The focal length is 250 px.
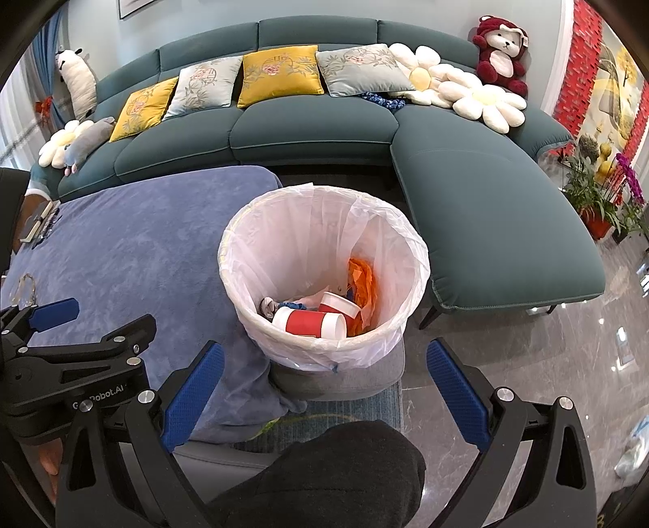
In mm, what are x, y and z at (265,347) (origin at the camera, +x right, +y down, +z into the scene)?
(-75, 93, 300)

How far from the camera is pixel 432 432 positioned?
0.604 m

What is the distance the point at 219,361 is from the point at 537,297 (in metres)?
0.716

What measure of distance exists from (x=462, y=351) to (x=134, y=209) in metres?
1.094

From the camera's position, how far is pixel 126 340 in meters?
0.097

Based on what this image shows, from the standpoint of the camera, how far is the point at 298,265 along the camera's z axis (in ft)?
1.560

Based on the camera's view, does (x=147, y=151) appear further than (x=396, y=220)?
Yes

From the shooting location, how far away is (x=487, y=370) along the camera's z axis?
2.311ft

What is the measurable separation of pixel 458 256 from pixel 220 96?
51.57 inches

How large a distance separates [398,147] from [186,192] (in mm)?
742

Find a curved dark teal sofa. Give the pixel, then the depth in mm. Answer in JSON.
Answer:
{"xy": [308, 126], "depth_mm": 892}

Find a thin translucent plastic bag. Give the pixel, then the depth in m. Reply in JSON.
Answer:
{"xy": [325, 268], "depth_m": 0.482}

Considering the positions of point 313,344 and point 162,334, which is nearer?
point 313,344

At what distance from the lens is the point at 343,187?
1.221m

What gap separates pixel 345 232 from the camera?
1.331ft

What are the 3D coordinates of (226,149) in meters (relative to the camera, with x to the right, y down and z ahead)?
(-0.427, -0.533, 0.932)

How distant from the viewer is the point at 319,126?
2.928 ft

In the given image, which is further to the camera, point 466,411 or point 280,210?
point 280,210

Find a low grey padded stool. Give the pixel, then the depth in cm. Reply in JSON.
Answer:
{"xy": [357, 378], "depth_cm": 45.3}

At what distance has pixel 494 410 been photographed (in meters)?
0.063
